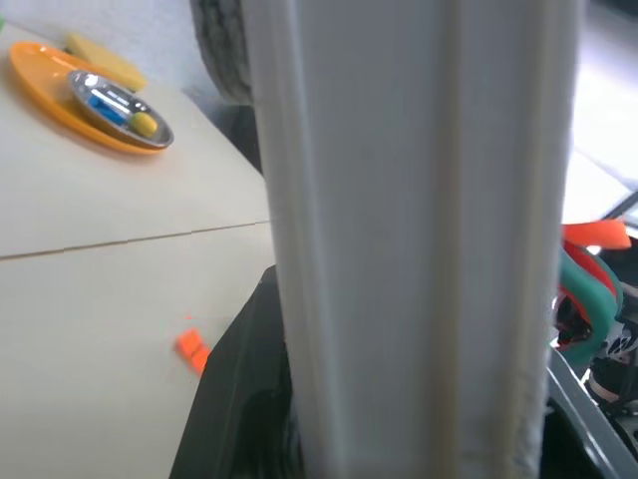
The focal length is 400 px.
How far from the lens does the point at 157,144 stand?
479mm

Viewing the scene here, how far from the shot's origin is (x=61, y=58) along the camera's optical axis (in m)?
0.48

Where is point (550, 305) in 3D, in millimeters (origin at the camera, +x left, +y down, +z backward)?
(-36, 10, -60)

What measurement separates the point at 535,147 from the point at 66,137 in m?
0.44

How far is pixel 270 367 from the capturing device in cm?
6.2

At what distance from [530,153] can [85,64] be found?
2.094 ft

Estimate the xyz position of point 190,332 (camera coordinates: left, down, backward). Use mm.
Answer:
(103, 74, -317)

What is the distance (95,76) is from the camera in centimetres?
48.7

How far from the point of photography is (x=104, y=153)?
1.334 ft

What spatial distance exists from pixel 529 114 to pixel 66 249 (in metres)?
0.32

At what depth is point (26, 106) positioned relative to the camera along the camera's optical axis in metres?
0.38

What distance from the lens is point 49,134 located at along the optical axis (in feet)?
1.22

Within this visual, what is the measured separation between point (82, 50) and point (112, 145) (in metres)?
0.27

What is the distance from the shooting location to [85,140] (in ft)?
1.31

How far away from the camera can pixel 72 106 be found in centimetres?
42.2

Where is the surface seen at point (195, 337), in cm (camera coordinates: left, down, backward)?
(9.9, 7.8, -31.7)
